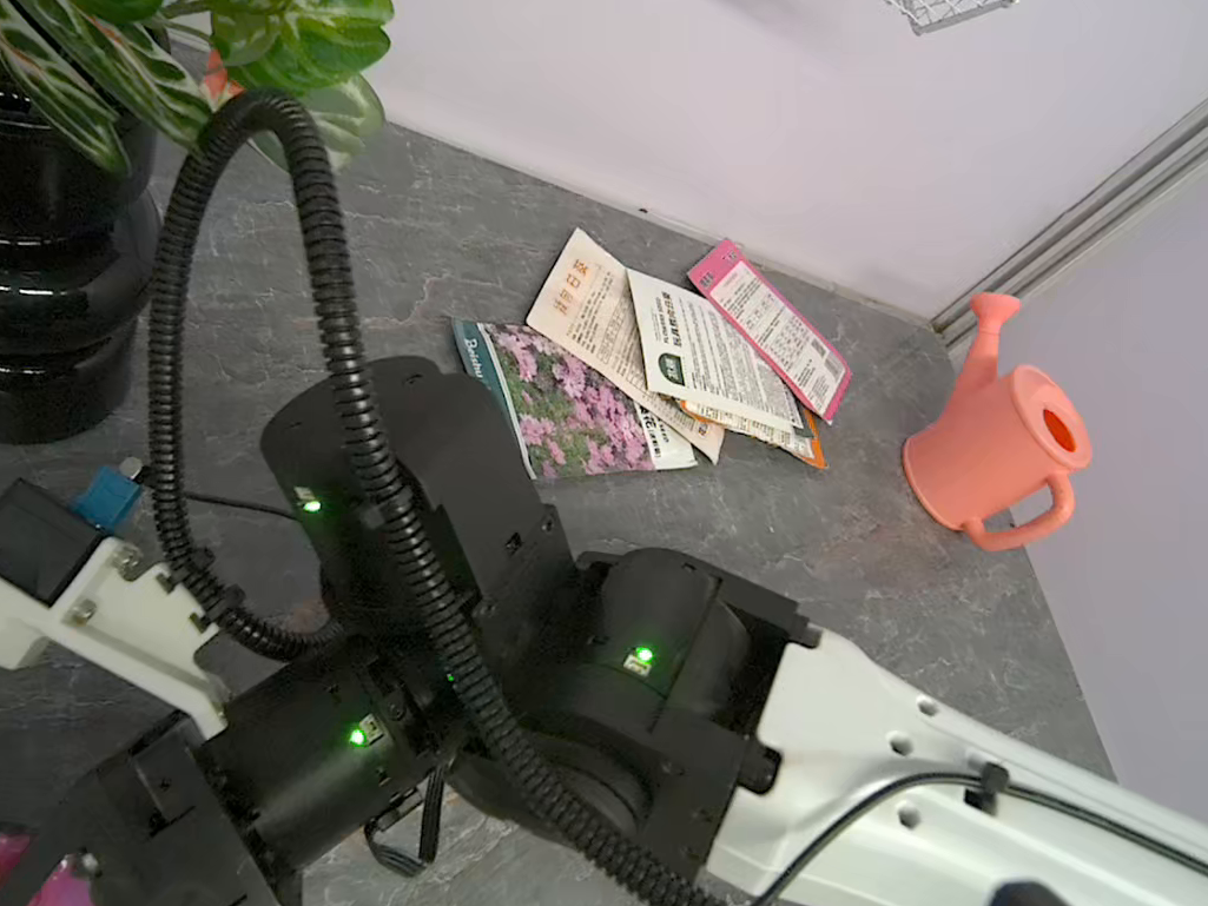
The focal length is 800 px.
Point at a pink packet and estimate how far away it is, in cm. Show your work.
Location: (730, 280)
Opposite edges: (707, 255), (841, 399)
Apparent span = √((841 − 707)² + (399 − 255)²) = 197 px
Actual span ≈ 17.2 cm
Distance = focal length × actual span / apparent span = 800 × 17.2 / 197 = 69.8 cm
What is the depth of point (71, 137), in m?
0.236
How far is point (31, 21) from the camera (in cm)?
20.5
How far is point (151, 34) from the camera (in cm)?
21.1
